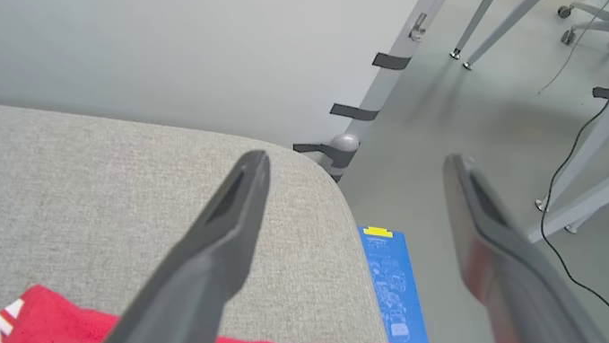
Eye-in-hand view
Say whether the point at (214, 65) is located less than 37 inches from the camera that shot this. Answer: yes
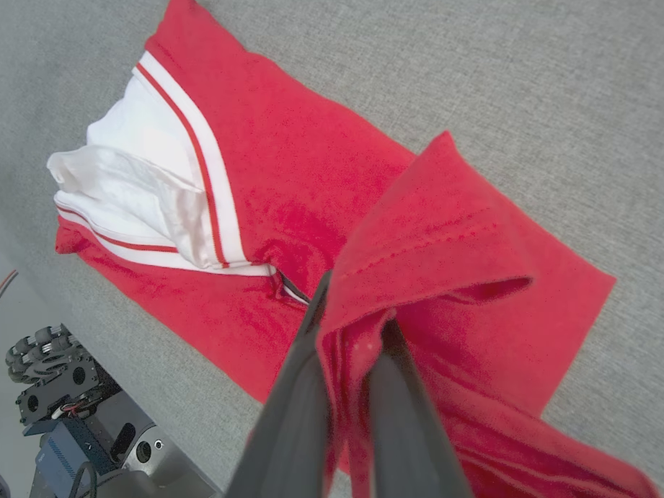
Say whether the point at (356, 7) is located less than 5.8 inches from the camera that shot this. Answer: no
